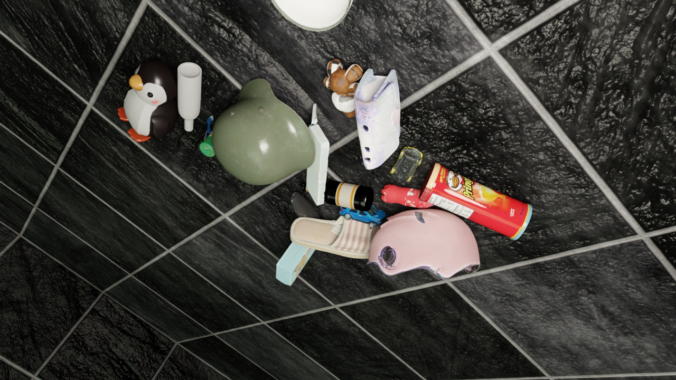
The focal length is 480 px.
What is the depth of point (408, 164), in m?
1.03
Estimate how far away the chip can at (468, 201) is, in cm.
100.6
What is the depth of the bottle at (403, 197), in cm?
110.3
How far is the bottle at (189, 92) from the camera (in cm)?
115.5
